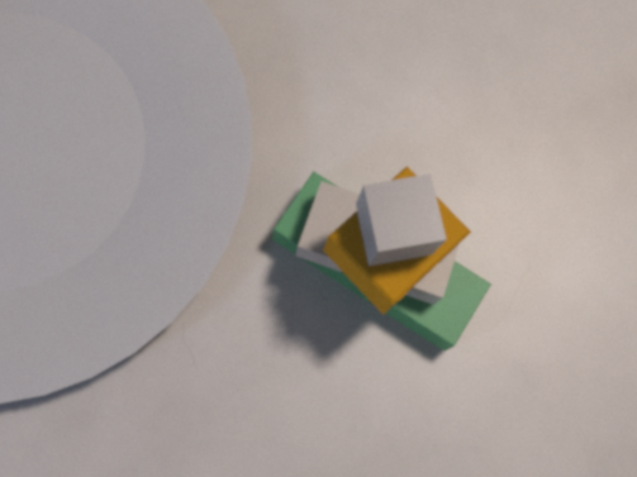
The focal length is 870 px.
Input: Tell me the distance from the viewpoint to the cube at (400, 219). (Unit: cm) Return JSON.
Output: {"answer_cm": 35.6}
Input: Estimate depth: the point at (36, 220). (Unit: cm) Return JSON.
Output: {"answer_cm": 44.7}
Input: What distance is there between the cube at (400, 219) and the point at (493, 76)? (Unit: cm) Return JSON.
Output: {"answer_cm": 17.0}
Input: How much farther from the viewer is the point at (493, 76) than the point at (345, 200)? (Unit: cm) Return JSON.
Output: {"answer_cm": 7.0}
